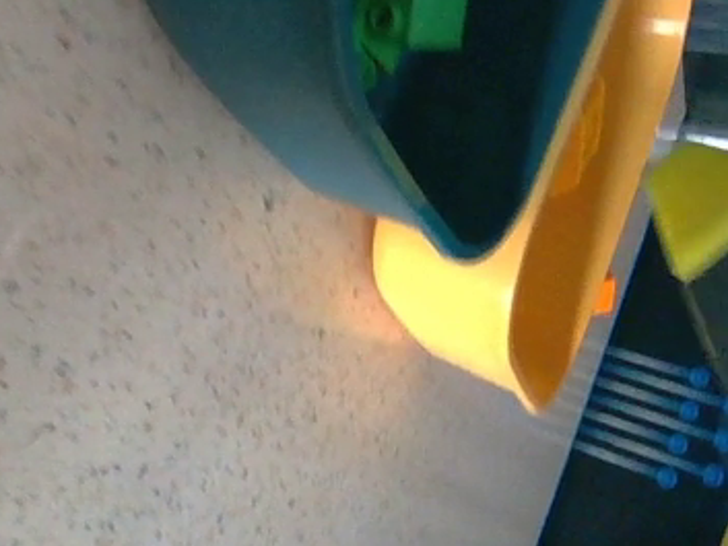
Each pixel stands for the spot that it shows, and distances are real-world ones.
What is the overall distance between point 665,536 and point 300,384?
2.114 ft

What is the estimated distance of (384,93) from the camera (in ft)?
0.952

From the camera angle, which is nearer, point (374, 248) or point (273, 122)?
point (273, 122)

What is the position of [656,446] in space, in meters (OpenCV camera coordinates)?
(0.302, 0.179, 0.855)

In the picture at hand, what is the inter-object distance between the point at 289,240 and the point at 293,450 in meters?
0.093

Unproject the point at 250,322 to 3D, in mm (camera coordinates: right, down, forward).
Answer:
(-39, 17, 270)

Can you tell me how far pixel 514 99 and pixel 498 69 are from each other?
0.043 ft

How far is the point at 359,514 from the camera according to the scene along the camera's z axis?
0.398 meters

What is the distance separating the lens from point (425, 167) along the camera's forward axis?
27.3 cm

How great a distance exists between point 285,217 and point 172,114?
7.0 centimetres

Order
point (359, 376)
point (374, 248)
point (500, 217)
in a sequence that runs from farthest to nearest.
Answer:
point (359, 376)
point (374, 248)
point (500, 217)

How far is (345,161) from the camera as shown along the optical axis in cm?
19.6

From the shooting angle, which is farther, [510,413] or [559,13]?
[510,413]

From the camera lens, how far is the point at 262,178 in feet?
0.838

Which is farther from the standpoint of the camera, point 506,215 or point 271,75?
point 506,215

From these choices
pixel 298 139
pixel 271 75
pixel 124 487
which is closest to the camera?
pixel 271 75

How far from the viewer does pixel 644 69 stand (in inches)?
17.29

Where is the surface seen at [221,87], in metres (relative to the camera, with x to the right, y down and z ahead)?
(-0.036, -0.047, 0.202)

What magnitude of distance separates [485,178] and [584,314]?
176 mm

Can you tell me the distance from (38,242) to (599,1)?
0.214 metres

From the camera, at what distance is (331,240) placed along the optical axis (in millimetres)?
304

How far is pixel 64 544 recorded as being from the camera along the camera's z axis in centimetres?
21.8

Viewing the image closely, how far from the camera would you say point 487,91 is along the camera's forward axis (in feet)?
0.919
